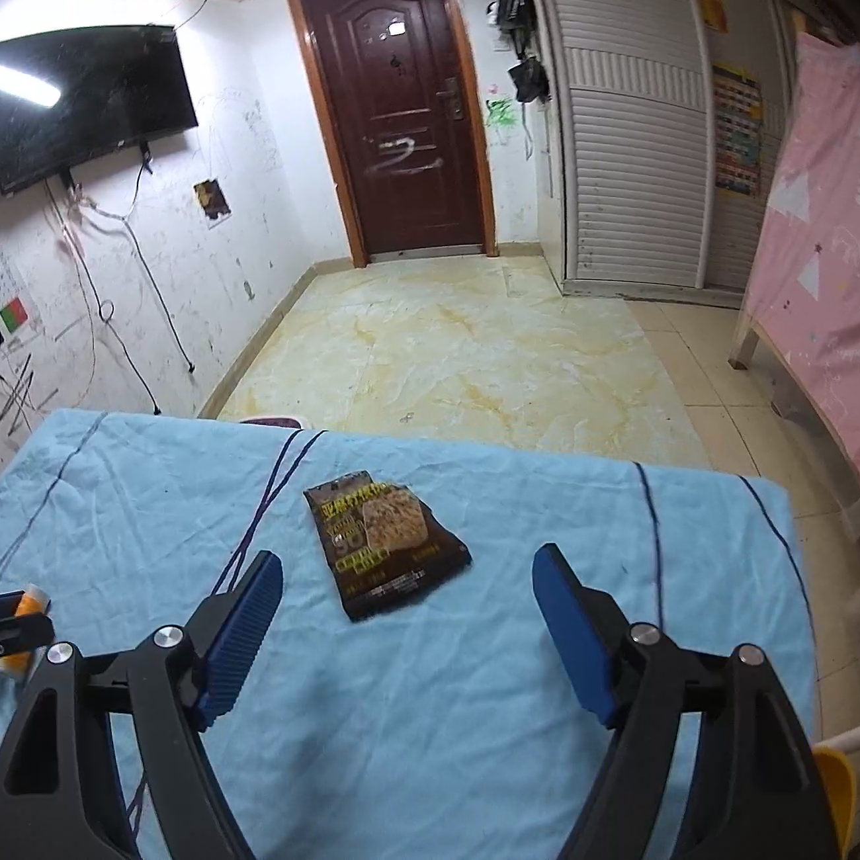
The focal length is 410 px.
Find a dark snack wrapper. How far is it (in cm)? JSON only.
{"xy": [385, 544], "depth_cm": 14.0}
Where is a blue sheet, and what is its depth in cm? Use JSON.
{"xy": [425, 730], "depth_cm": 10.4}
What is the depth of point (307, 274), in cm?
235.4
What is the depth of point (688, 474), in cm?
14.6
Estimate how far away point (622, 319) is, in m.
1.578
